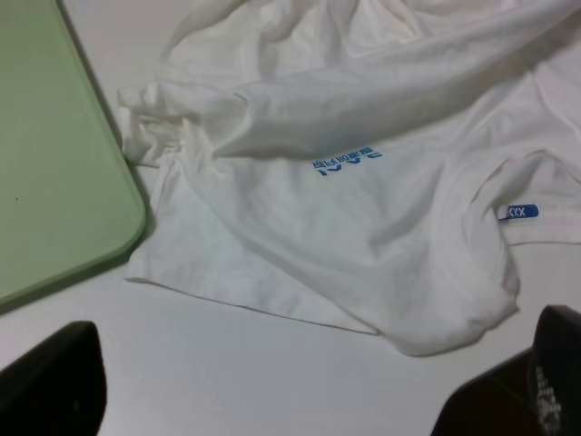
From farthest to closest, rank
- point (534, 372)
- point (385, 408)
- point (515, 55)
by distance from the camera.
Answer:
point (515, 55), point (385, 408), point (534, 372)

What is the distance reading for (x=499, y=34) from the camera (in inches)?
18.08

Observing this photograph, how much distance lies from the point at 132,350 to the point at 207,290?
63 millimetres

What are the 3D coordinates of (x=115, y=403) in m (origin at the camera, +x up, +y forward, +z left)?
(-0.115, 0.350, 0.113)

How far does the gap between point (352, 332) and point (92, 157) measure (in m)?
0.25

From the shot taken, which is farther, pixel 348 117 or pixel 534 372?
pixel 348 117

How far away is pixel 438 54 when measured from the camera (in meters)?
0.45

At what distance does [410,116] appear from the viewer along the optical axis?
0.45 metres

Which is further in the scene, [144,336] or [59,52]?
[59,52]

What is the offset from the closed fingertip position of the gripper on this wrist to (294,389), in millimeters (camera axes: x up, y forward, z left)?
(-78, 231, 4)

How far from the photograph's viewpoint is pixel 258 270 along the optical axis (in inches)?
15.60

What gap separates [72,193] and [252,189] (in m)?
0.14

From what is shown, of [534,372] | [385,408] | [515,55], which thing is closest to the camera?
[534,372]

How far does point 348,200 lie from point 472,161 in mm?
107

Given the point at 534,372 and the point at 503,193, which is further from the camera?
the point at 503,193

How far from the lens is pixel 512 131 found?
46.0cm

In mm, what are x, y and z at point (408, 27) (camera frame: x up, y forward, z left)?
(179, 514, -104)

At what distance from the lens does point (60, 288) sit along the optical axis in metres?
0.39

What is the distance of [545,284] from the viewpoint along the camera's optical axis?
395mm

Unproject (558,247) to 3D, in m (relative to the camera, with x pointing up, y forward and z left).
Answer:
(-0.019, 0.412, -0.195)

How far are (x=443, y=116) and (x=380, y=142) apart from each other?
6.0 cm

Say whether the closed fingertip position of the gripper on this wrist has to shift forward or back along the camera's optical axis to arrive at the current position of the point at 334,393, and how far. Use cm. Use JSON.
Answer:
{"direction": "forward", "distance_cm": 23.0}

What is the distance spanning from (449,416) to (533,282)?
0.385 feet

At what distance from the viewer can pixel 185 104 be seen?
0.42 metres

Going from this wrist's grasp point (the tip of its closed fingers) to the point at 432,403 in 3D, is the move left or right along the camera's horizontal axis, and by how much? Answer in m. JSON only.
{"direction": "right", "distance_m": 0.084}

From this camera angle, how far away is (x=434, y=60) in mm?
446

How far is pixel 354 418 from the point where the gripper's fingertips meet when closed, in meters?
0.24
